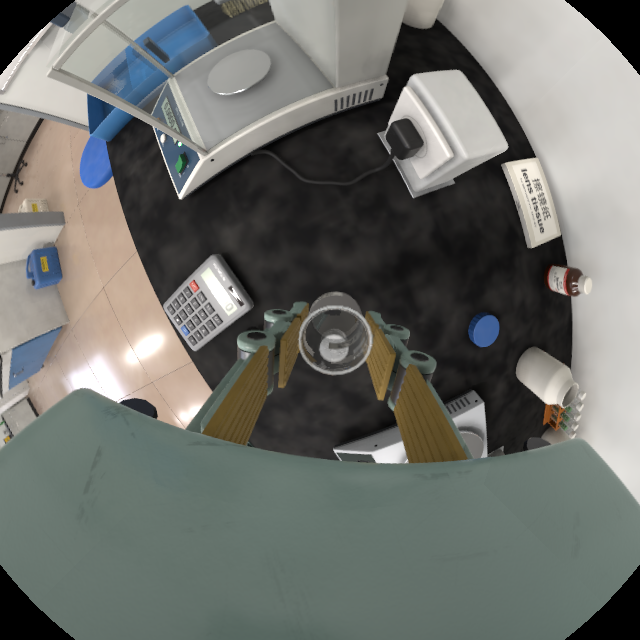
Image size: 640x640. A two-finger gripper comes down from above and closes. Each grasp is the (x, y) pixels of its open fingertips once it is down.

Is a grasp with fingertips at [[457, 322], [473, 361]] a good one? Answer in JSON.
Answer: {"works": false, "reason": "slips"}

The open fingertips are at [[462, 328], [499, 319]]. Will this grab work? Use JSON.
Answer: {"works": true}

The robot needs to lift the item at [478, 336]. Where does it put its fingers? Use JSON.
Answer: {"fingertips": [[470, 348], [492, 308]]}

